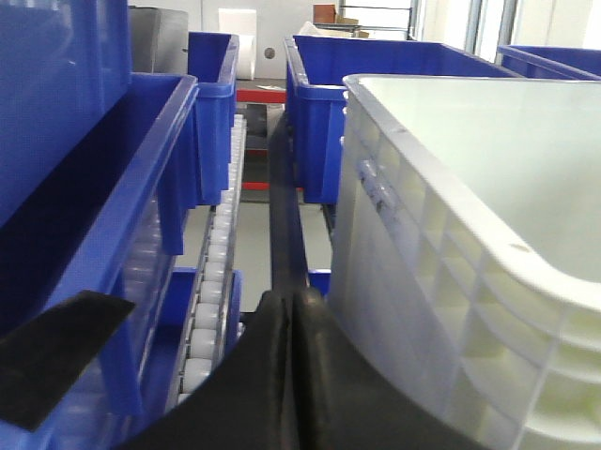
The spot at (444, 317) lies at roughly 178 millimetres from the camera.
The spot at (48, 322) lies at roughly 174 millimetres from the camera.
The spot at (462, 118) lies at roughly 376 millimetres from the camera.
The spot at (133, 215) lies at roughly 258 millimetres from the camera.
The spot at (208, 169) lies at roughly 609 millimetres from the camera.
